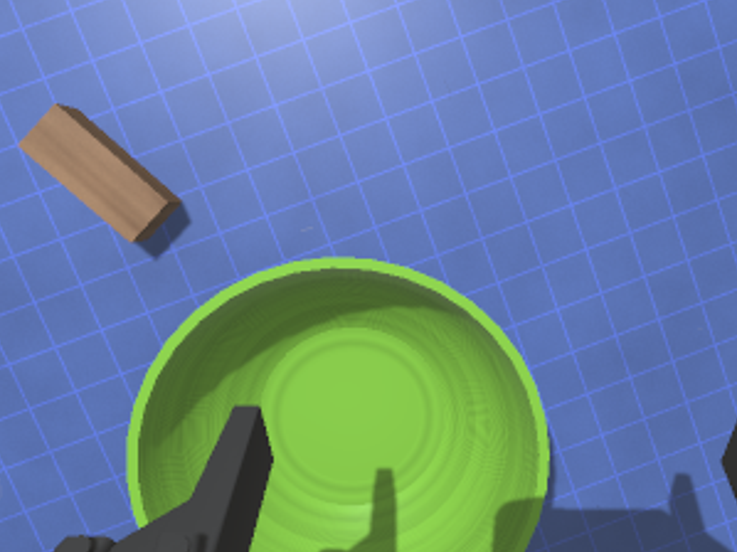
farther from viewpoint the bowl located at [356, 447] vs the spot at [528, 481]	The bowl located at [356, 447]
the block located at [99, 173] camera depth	21 cm
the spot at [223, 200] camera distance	22 cm
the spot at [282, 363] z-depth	22 cm
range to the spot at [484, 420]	21 cm
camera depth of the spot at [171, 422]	20 cm
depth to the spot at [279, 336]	22 cm
